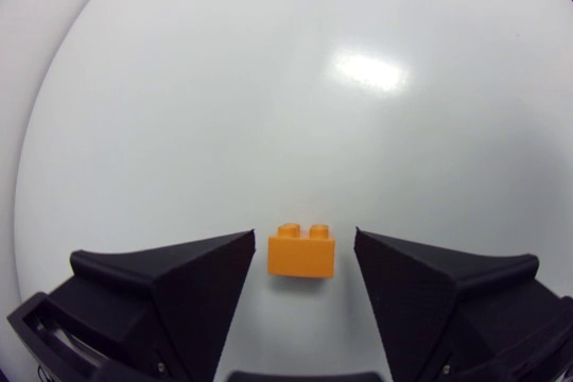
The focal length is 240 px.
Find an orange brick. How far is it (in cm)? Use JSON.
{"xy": [300, 252], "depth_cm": 11.6}
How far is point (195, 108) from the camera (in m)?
0.158
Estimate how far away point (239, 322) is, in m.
0.136
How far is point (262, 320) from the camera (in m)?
0.135
